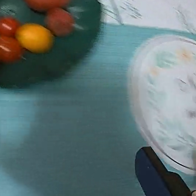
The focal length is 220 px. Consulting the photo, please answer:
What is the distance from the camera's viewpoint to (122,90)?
0.264 meters

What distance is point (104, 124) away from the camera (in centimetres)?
24.2

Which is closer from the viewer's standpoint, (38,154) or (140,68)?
(38,154)

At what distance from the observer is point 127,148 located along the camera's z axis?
237mm

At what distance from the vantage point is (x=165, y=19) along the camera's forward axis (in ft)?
1.108

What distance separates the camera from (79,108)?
242 mm

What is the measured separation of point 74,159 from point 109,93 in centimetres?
8.5

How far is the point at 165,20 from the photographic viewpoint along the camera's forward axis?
33.7 centimetres

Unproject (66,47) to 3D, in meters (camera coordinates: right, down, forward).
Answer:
(-0.035, -0.058, 0.255)

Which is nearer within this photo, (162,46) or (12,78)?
(12,78)

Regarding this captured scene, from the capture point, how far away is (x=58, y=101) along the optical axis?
240 mm

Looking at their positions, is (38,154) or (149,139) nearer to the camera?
(38,154)

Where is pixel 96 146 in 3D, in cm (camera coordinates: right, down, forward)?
(-0.1, 5.0, 23.0)

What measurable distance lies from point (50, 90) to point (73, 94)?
26mm

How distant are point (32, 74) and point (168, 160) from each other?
18.1cm

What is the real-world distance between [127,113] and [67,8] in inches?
6.52

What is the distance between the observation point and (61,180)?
0.681ft
